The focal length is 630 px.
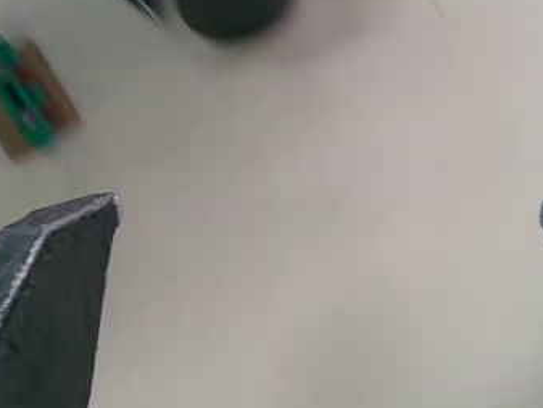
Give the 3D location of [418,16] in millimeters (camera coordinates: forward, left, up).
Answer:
(226, -54, 68)

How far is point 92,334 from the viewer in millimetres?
90

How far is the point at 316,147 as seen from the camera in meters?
0.210

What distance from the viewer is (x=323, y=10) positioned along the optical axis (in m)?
0.227

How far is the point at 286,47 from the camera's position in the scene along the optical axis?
222 mm

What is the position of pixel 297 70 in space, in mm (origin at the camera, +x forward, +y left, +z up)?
(220, -9, 47)

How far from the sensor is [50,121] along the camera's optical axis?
0.213m

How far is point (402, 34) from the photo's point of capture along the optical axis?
0.223 metres

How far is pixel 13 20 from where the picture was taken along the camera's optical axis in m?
0.226

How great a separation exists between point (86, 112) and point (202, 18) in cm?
5.1

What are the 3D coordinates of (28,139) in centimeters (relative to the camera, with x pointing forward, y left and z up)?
(21.2, 8.1, 2.2)

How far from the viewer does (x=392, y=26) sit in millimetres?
224

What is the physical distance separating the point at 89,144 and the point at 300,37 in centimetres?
8.2

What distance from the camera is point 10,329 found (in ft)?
0.217

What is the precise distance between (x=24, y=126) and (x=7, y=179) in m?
0.019
